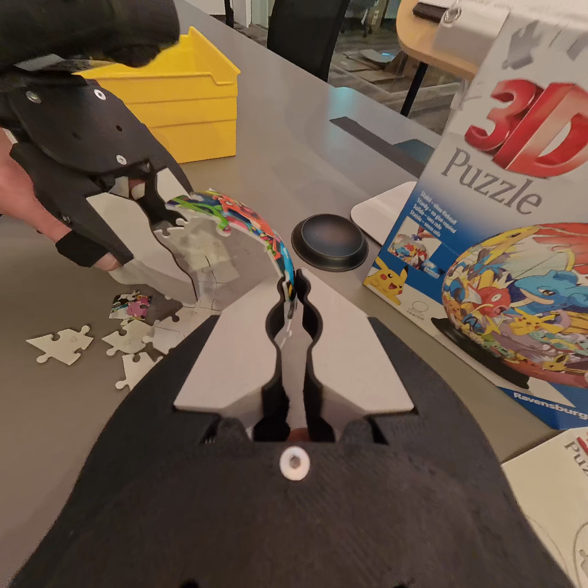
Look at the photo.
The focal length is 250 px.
Q1. Compared with the spot at 537,93, is the spot at 116,128 closer to the camera? Answer yes or no.
A1. No.

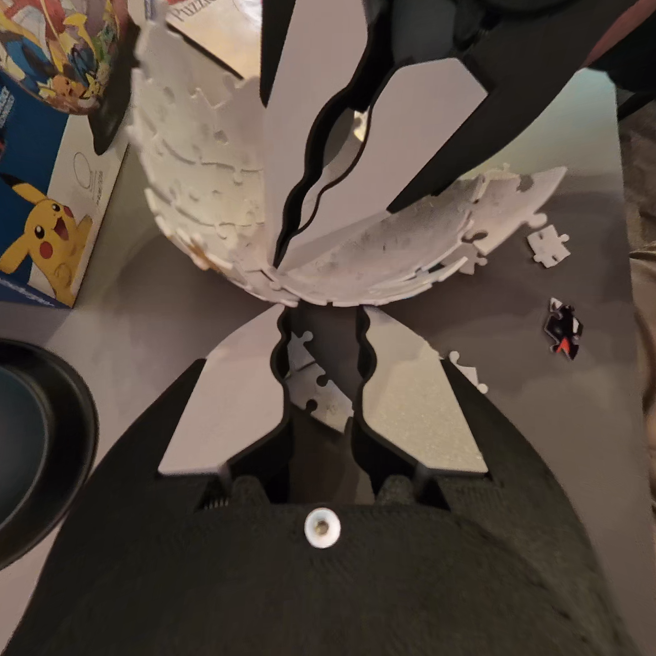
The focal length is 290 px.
Q2. Compared with the spot at 496,40, is the spot at 228,237 closer to the camera? Answer yes or no.
A2. No.

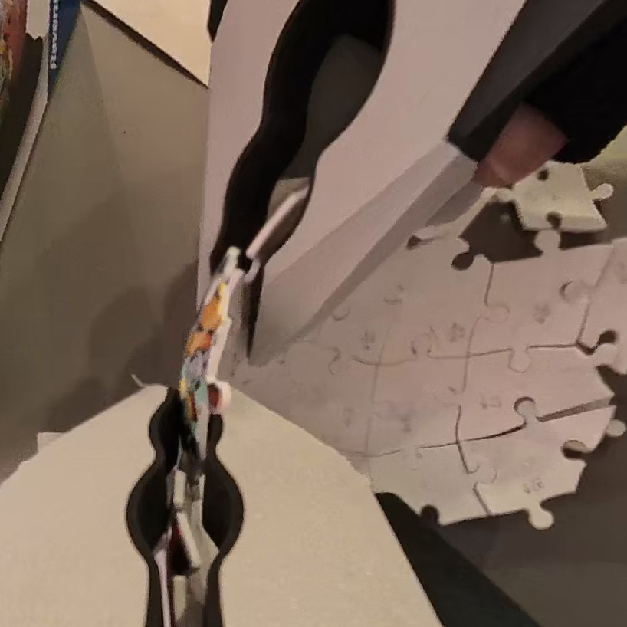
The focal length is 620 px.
Q3. Compared with the spot at 425,509, is the spot at 523,49 closer to the camera? Answer yes or no.
A3. Yes.

